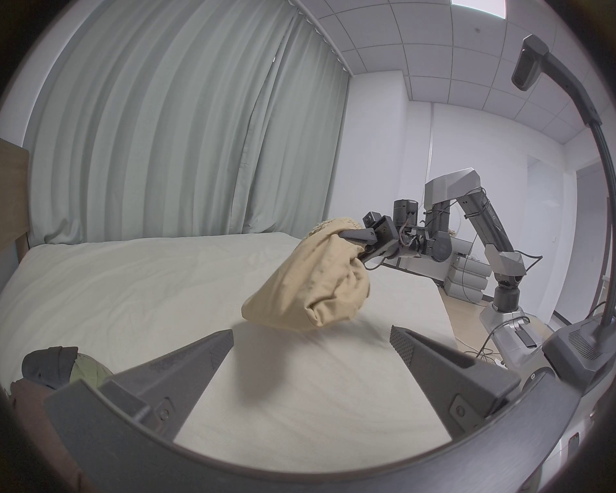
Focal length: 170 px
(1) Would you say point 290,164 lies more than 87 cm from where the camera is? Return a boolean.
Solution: True
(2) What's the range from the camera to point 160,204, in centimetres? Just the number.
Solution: 79
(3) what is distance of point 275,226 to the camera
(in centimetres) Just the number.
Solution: 166
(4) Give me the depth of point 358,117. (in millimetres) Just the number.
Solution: 1917
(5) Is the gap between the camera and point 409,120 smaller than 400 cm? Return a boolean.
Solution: True
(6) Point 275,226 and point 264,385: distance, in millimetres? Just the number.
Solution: 1517
